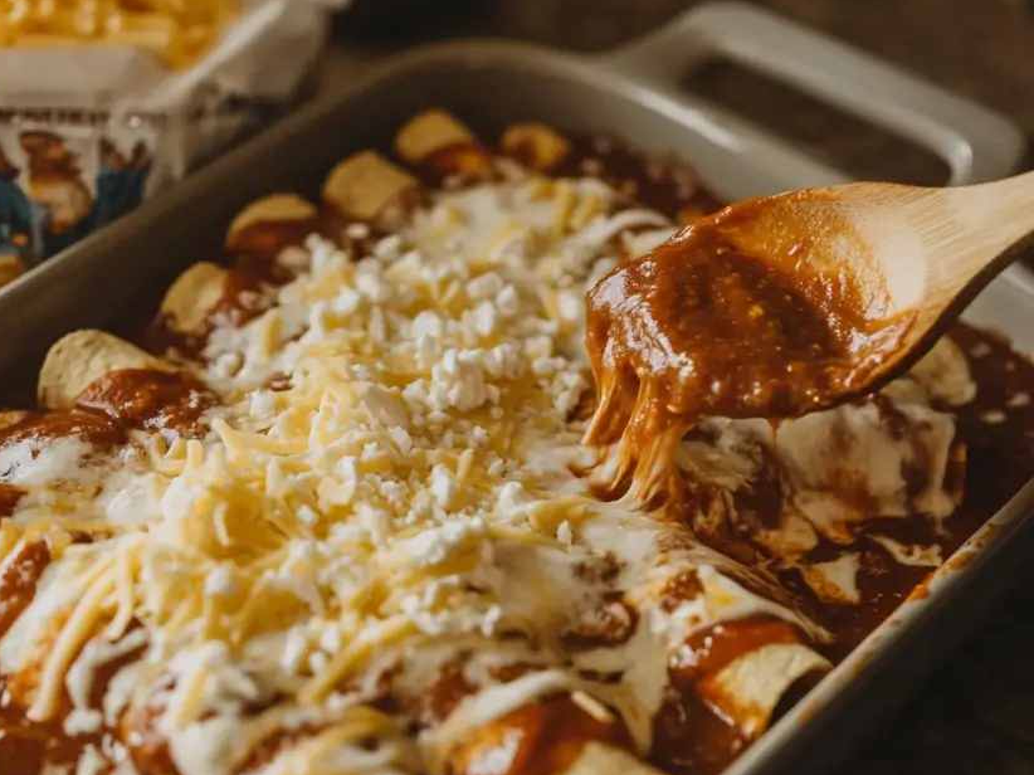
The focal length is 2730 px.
Operator: Give me the depth of the rolled tortilla at [566, 773]. Report lengths in metres.
Robot: Estimated at 0.635 m.
